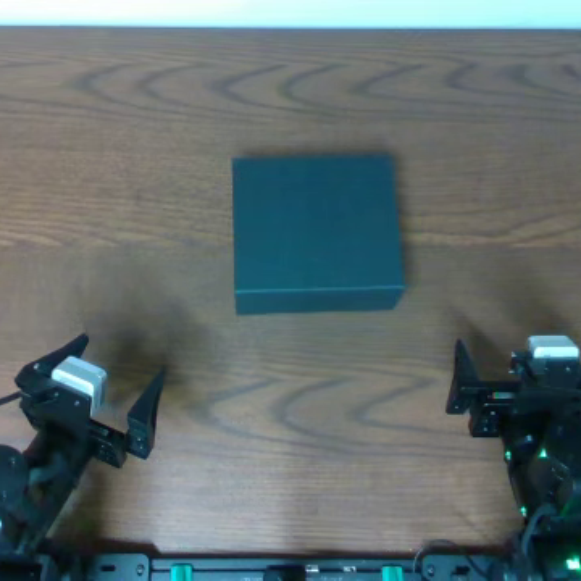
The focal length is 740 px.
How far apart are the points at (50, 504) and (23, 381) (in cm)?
12.2
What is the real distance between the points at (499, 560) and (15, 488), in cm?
45.5
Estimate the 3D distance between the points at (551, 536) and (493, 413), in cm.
12.7
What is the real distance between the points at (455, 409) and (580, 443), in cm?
16.1
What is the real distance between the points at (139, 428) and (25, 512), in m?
0.13
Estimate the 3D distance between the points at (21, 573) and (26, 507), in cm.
6.6
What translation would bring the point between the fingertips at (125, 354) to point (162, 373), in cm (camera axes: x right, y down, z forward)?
4.1, 1.8, -1.9
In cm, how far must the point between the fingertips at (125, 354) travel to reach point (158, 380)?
5.2
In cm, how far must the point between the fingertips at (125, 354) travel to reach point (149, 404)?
7.6
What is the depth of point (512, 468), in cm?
72.1
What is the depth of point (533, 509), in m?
0.68
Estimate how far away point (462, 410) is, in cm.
78.9
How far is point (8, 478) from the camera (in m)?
0.58
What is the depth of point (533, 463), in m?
0.66
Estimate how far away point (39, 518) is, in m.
0.64
